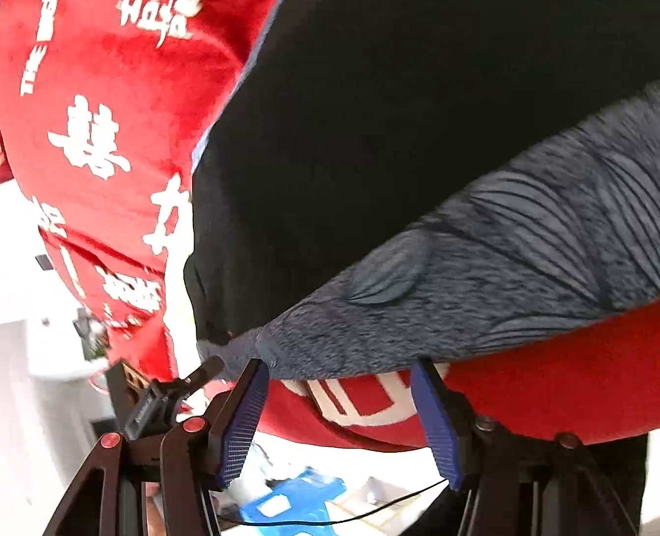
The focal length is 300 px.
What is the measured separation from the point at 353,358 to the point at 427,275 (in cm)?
6.9

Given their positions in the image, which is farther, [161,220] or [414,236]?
[161,220]

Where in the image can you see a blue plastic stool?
(297, 513)

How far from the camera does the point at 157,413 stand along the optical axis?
0.740 ft

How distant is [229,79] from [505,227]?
46.8 cm

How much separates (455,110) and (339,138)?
6.2cm

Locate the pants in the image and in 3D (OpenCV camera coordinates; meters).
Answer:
(395, 126), at (0.025, -0.056, 0.107)

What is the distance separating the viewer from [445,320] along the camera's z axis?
10.6 centimetres

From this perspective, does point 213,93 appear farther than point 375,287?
Yes

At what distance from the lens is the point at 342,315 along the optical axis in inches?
5.73

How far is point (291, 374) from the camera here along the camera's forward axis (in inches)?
8.08

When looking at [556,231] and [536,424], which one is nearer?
[556,231]

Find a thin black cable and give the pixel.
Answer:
(346,518)

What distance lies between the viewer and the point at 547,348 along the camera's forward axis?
88mm

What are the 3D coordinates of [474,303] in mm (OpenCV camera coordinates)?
(50, 12, 95)

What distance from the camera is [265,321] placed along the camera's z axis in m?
0.212

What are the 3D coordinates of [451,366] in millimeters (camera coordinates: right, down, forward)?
(55, 44, 123)

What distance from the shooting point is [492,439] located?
0.209ft

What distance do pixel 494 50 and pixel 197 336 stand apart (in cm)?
40.8

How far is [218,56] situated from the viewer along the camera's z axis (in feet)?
1.123
